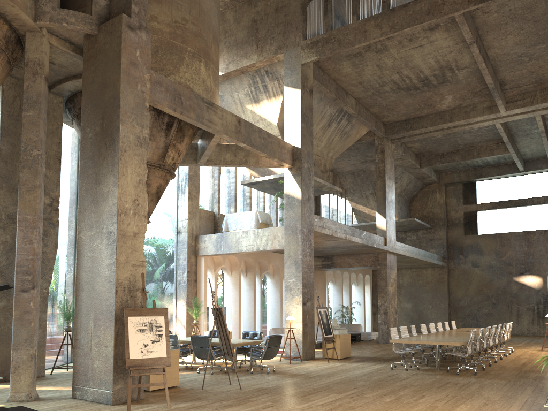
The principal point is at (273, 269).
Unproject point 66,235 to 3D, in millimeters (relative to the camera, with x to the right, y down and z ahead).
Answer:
(-20185, -3291, 45660)

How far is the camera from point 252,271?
18886 mm

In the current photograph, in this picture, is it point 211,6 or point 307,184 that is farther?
point 307,184

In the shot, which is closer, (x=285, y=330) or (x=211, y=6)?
(x=211, y=6)

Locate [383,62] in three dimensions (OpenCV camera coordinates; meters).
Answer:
(3.51, -6.63, 15.08)

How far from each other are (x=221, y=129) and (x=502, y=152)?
55.0ft

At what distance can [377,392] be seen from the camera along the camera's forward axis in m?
8.53

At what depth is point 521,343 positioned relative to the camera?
19.6m

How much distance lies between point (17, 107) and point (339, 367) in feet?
30.9

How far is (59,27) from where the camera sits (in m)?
8.07

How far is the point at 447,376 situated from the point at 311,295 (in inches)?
186

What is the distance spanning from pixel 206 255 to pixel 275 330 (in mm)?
4235

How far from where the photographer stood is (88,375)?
307 inches

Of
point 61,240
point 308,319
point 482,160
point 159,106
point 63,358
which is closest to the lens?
point 159,106

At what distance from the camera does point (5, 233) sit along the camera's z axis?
9.59m

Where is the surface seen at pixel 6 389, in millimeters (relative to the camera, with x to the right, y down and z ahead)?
(-5035, 2265, 8858)

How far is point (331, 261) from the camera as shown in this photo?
21245 mm

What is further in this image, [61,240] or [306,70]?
[61,240]

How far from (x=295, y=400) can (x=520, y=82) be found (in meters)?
14.8

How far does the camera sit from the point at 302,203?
1379 cm

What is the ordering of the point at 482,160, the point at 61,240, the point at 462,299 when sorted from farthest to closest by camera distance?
the point at 61,240
the point at 462,299
the point at 482,160

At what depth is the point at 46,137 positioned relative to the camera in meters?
10.4

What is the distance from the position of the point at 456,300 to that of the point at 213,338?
62.3 feet
